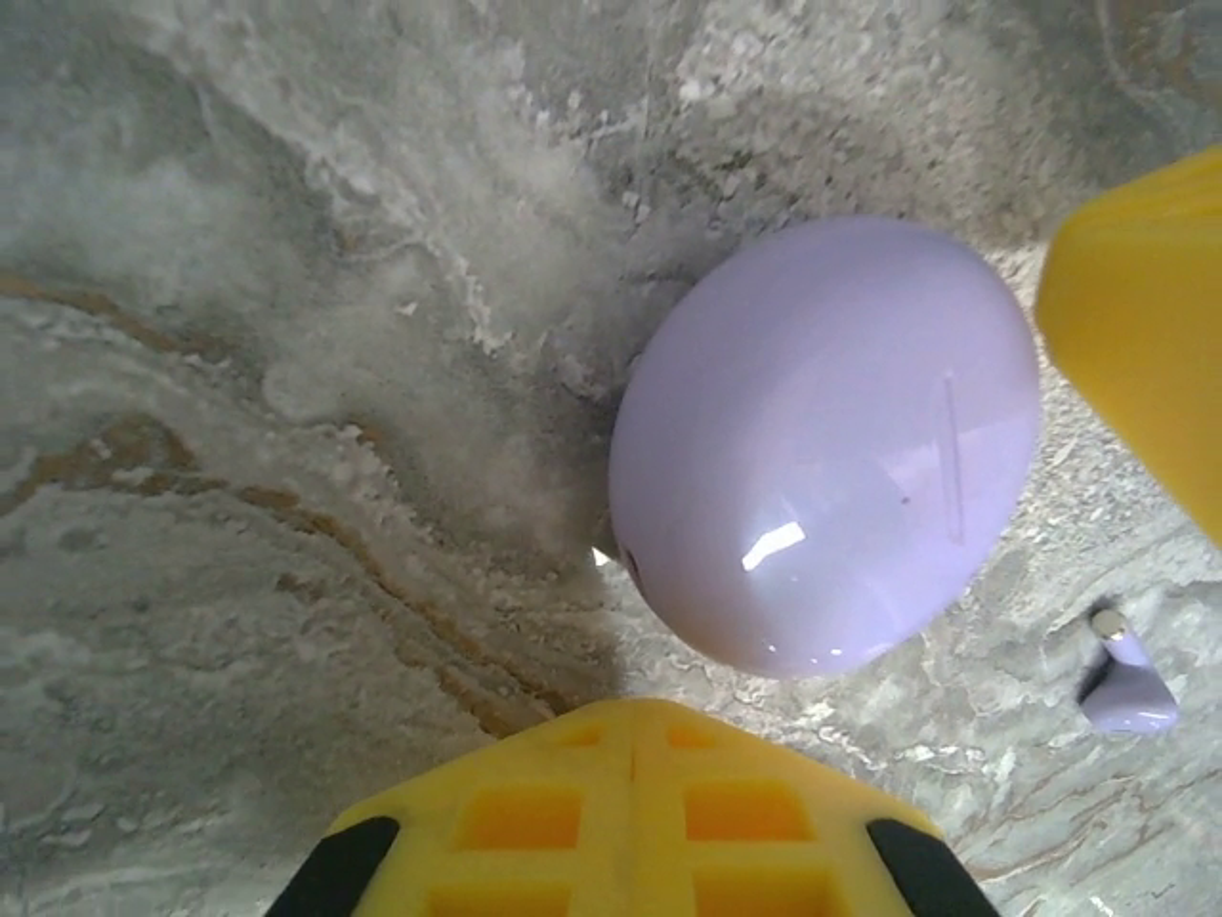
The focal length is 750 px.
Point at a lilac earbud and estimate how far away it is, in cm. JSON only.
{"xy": [1125, 690], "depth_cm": 15.1}
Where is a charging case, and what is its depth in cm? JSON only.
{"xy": [825, 446], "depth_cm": 6.6}
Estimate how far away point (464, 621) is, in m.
0.080
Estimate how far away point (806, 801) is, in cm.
6.5
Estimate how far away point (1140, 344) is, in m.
0.073
